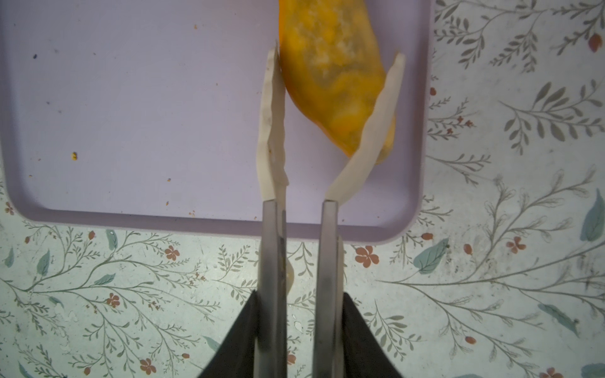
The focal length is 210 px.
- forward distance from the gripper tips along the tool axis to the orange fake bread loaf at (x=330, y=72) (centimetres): 6.5
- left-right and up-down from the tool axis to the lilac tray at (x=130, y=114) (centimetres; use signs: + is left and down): (+15.0, -5.4)
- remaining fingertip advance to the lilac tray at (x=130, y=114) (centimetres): 13.7
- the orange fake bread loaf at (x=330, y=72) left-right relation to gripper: right
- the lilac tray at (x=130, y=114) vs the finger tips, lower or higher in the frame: higher
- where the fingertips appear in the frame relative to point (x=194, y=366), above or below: above
